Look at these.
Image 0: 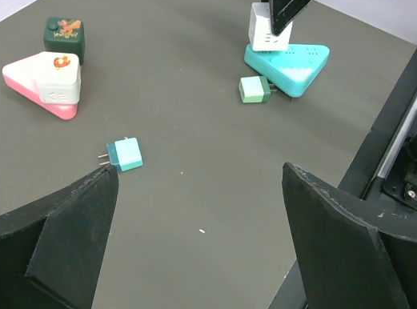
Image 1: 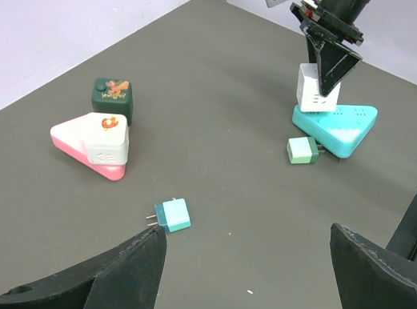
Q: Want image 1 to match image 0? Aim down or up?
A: down
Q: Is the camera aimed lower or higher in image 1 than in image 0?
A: higher
